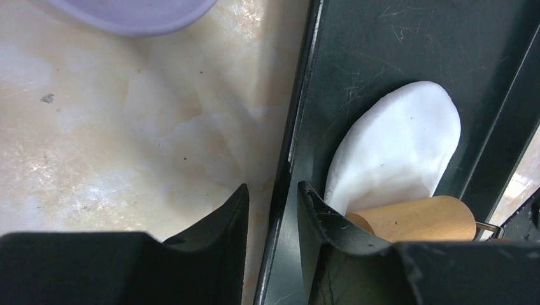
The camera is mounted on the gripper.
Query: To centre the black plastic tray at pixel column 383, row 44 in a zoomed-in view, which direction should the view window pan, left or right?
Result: Right
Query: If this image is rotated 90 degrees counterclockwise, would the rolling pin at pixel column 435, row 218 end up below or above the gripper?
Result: Above
